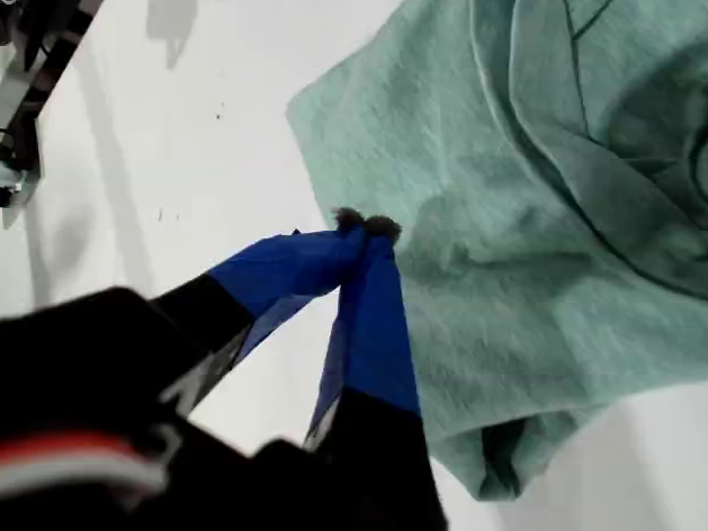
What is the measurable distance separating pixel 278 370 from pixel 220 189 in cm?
12.2

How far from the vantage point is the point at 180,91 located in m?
0.372

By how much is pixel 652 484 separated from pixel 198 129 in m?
0.309

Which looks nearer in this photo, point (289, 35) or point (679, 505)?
point (679, 505)

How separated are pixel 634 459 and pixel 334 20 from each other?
23.4cm

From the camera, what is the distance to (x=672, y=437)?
6.80 inches

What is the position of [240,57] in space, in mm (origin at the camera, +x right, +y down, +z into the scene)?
(-68, -124, 330)

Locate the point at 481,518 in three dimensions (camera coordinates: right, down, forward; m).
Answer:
(0.048, 0.096, 0.212)

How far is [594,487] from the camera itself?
0.187 m

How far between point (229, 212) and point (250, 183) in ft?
0.083

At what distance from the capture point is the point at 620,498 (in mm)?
181

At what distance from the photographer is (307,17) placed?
292 millimetres

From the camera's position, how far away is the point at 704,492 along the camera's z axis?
0.167 meters

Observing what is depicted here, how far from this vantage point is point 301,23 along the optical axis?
296 millimetres

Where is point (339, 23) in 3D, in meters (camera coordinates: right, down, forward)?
(-0.007, -0.122, 0.279)

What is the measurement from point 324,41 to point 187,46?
0.130m

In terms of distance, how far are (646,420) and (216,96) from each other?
0.290 metres

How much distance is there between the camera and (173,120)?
378mm

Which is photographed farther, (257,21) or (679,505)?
(257,21)

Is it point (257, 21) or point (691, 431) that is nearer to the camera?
point (691, 431)

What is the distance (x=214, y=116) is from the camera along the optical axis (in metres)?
0.347
